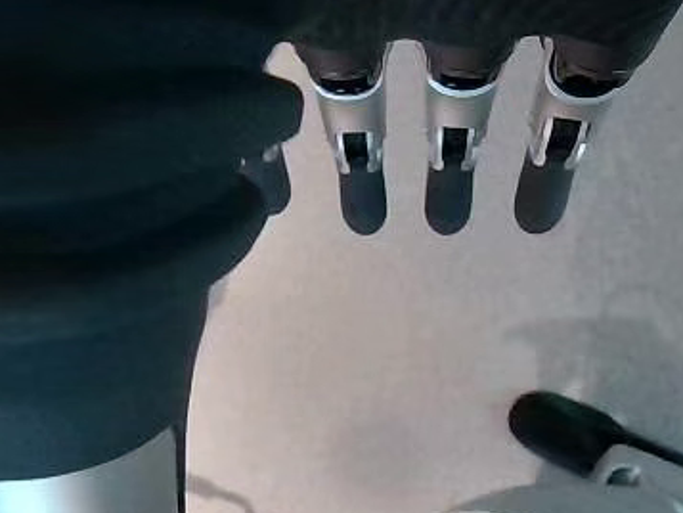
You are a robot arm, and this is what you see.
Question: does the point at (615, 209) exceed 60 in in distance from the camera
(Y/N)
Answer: N

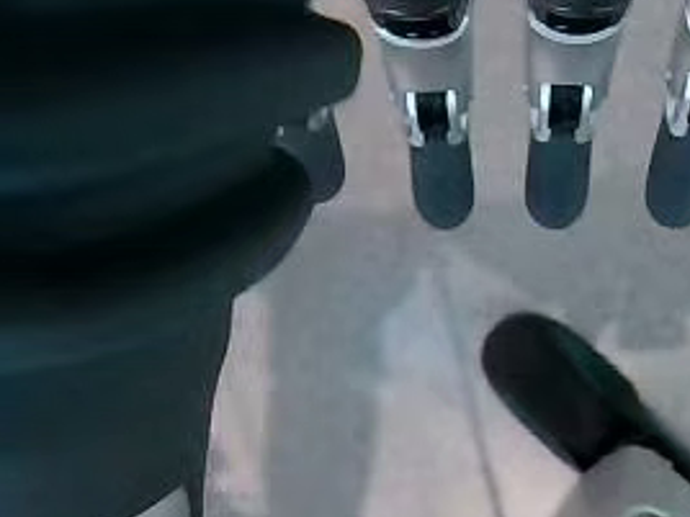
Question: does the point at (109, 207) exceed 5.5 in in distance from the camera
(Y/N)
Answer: N

